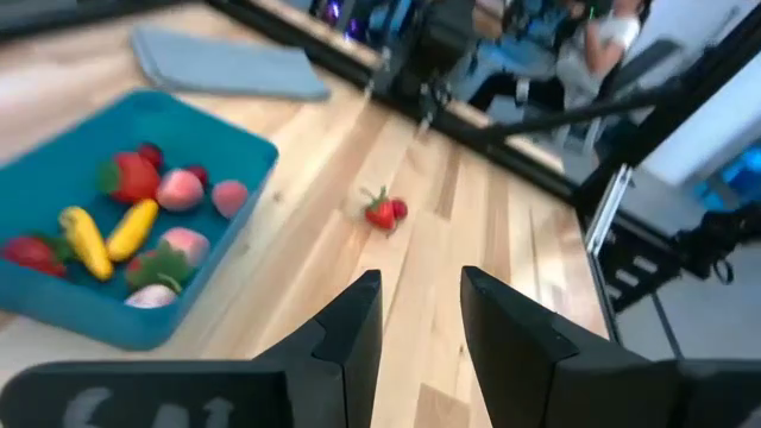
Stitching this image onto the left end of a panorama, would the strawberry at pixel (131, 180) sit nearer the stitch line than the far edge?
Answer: no
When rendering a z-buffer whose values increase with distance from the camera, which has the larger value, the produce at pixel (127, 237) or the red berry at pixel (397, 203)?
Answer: the red berry
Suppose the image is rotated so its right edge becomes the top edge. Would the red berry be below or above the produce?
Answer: above
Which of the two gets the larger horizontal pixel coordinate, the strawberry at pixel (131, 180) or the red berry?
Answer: the red berry
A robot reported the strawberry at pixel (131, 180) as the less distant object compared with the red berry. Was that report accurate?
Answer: yes
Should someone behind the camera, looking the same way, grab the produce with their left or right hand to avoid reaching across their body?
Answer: left
